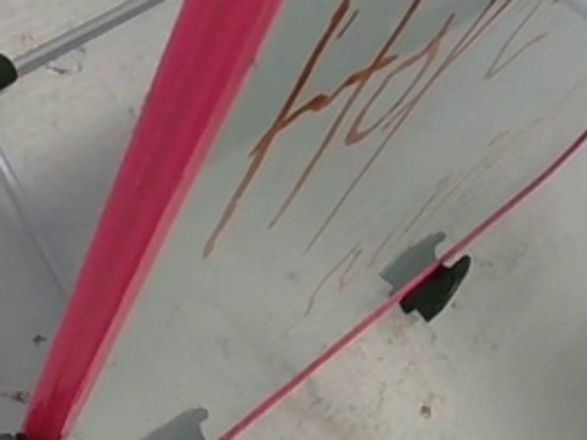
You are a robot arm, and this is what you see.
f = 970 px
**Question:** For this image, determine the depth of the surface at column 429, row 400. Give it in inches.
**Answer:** Roughly 17.1 in from the viewpoint.

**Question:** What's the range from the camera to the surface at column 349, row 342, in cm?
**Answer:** Depth: 40.8 cm.

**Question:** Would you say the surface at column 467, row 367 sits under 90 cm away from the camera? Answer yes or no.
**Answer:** Yes

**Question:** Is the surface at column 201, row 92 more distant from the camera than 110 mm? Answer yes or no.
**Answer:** No

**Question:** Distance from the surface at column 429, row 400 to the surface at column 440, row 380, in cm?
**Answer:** Estimated: 1.2 cm.

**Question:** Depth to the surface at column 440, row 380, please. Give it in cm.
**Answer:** I'd estimate 44.3 cm.

